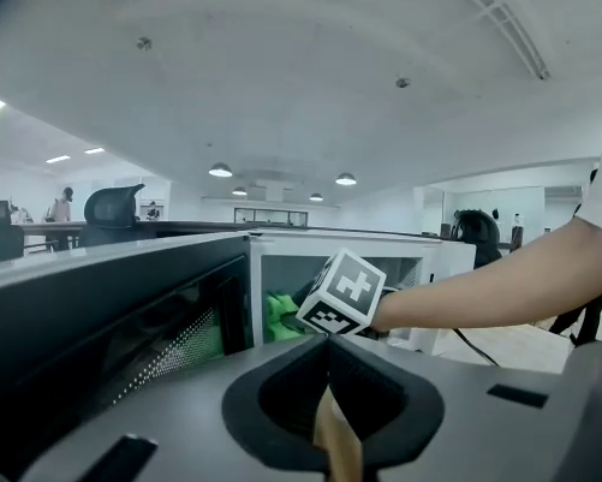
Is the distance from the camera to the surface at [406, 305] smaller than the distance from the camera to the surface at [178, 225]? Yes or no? yes
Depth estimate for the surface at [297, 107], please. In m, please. 2.995 m
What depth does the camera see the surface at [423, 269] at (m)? 0.283 m
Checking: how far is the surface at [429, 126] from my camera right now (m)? 2.768 m
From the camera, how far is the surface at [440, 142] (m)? 2.727 m
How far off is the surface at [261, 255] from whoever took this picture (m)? 0.237 m
